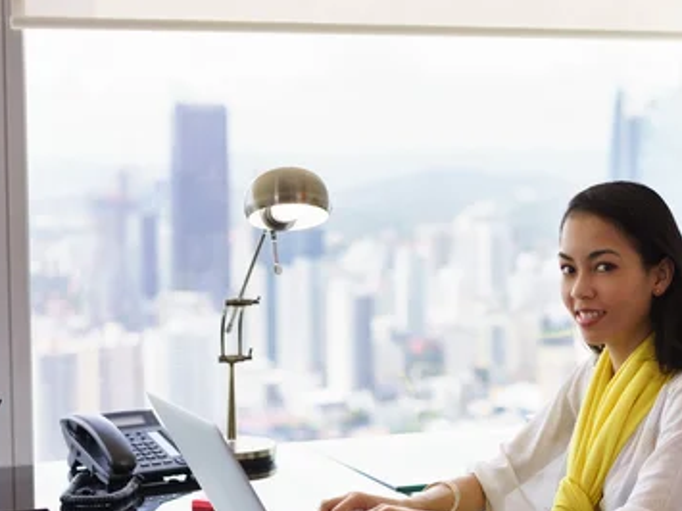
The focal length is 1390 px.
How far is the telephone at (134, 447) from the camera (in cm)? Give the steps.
Opposite edges: (68, 460), (180, 452)
Real size parallel to the image plane ≈ 18.9 cm
Apparent size = √((180 − 68)² + (460 − 452)²) = 112 px
Depth = focal length × real size / apparent size = 1390 × 18.9 / 112 = 234.6 cm
